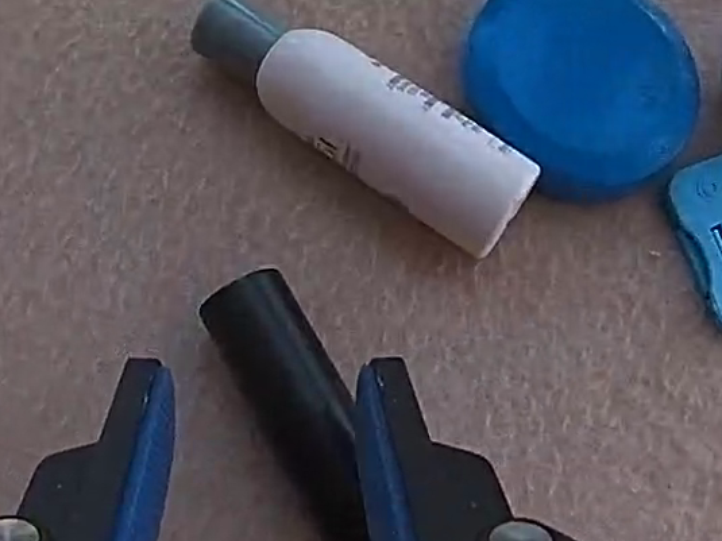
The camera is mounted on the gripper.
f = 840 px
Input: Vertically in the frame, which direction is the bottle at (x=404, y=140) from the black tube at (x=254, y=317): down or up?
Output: up
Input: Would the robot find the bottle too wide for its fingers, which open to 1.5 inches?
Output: no
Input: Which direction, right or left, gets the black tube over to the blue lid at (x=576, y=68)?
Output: right
